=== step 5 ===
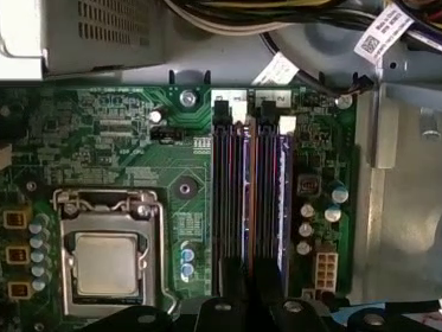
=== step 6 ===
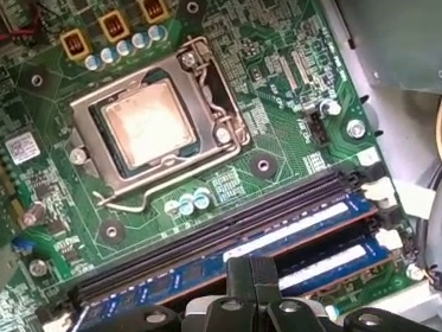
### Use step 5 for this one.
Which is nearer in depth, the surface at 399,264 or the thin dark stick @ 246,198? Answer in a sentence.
The thin dark stick @ 246,198 is closer.

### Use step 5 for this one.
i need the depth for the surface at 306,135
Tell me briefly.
Looks like 8.7 inches.

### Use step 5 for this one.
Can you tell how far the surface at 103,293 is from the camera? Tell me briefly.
Around 9.2 inches.

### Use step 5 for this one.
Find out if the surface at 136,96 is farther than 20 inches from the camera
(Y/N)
N

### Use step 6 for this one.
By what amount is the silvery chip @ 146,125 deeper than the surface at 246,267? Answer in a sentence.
It's 1.7 inches deeper.

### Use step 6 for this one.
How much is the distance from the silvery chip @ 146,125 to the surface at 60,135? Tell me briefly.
Best guess: 1.6 inches.

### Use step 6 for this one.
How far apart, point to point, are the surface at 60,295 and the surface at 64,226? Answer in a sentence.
I'd say 1.2 inches.

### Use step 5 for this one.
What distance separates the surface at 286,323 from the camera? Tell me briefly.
Close to 4.4 inches.

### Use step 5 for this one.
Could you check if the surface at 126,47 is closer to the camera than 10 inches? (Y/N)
Y

